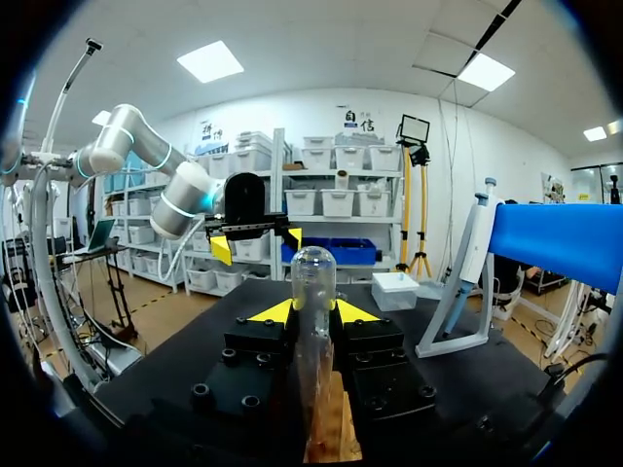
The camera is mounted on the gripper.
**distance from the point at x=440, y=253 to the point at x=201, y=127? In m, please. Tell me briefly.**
Straight line: 3.72m.

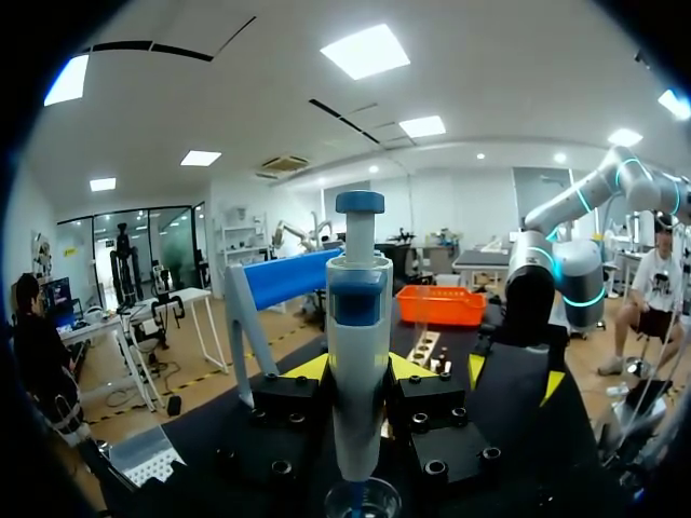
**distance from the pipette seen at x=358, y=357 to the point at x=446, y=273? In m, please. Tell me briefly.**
Straight line: 4.22m.

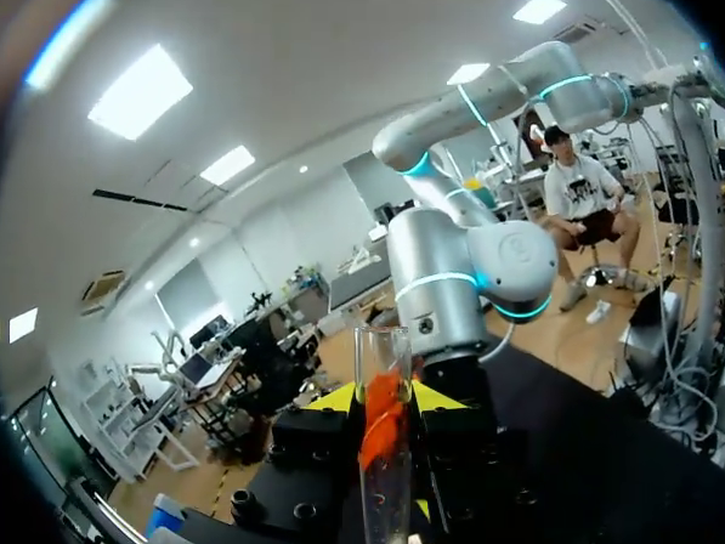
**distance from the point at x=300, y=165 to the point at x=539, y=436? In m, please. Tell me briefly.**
Straight line: 4.28m.

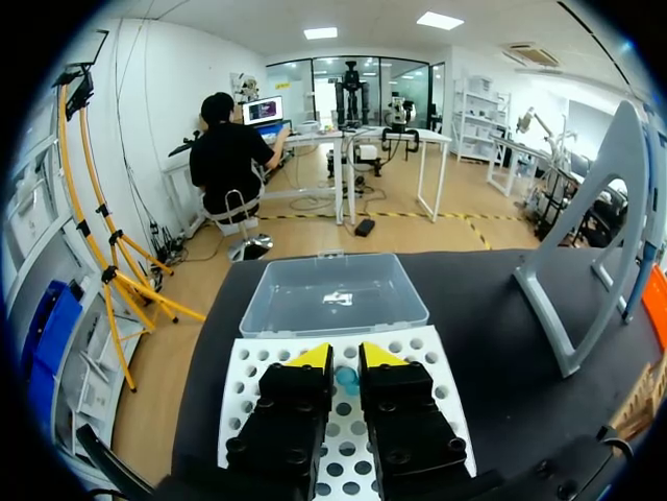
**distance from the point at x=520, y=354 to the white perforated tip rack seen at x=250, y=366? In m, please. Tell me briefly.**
Straight line: 0.24m.

